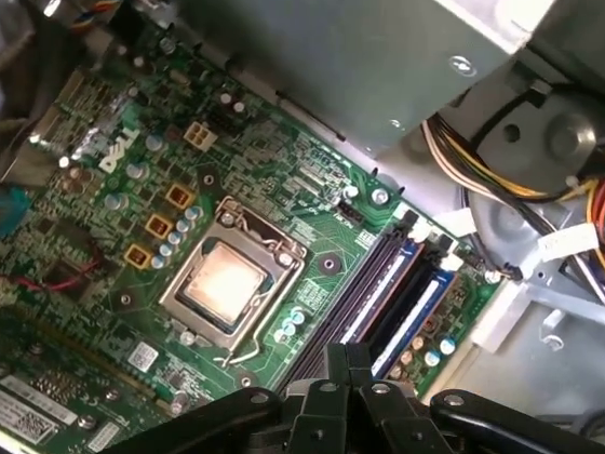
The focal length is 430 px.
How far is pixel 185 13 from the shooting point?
0.20 meters

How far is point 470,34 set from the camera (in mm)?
79

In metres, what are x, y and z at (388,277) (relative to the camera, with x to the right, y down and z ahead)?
(0.041, 0.024, 0.201)

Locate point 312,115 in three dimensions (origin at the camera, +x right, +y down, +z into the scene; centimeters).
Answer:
(0.5, -5.9, 22.4)

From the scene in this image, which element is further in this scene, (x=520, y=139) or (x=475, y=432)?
(x=520, y=139)

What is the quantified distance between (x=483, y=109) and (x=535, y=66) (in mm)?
37

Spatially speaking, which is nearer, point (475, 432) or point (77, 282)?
point (475, 432)

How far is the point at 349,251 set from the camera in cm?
22.1

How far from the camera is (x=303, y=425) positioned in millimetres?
93

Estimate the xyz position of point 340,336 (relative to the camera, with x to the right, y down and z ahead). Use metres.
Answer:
(0.019, 0.055, 0.213)

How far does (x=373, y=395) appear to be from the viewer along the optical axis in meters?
0.12

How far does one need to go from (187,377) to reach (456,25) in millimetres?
204

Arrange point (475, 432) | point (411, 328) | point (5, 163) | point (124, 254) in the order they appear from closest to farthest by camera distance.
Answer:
point (475, 432) < point (5, 163) < point (411, 328) < point (124, 254)

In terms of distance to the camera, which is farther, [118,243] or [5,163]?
[118,243]

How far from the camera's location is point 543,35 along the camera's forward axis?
217 millimetres

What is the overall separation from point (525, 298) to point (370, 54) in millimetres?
173

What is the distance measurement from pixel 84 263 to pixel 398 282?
0.517 ft

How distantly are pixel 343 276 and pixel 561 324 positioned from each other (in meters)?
0.13

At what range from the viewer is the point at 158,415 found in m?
0.20

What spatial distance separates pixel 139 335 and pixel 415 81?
0.603 ft

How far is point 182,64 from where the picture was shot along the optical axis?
217 mm

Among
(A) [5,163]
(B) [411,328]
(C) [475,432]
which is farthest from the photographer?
(B) [411,328]

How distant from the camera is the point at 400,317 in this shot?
7.91 inches
